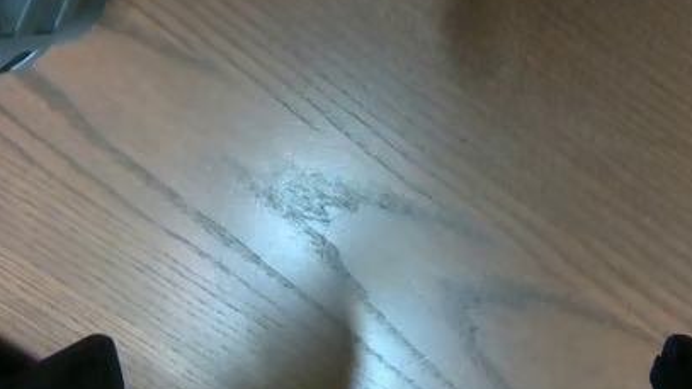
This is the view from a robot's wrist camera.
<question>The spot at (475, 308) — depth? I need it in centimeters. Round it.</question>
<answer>Approximately 27 cm.</answer>
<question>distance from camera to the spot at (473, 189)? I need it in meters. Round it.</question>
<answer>That's 0.25 m.</answer>
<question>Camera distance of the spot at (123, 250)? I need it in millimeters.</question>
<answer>Roughly 296 mm from the viewpoint.</answer>
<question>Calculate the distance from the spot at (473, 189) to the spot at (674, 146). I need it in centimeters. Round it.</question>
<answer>Straight line: 9 cm.</answer>
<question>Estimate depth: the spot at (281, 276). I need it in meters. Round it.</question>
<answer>Its depth is about 0.28 m.</answer>
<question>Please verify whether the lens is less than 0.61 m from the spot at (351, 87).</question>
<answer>yep</answer>
